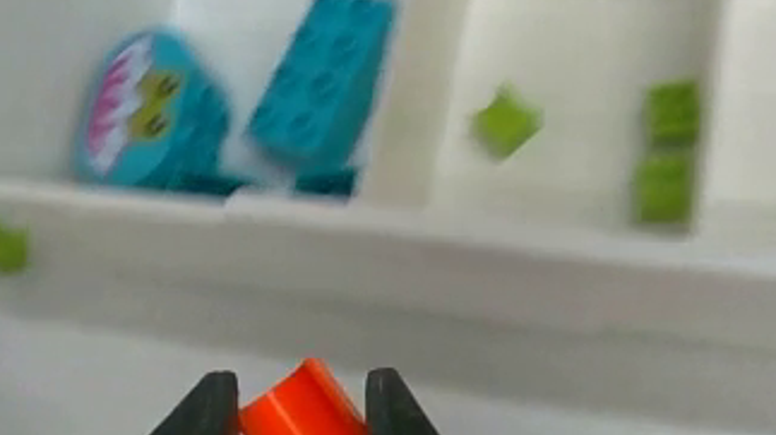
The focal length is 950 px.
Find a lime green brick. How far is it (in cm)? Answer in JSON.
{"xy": [673, 104], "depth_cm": 29.1}
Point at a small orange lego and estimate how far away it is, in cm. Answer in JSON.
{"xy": [303, 424], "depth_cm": 14.3}
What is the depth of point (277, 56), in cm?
36.0
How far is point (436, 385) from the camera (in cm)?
30.2
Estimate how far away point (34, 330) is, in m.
0.35
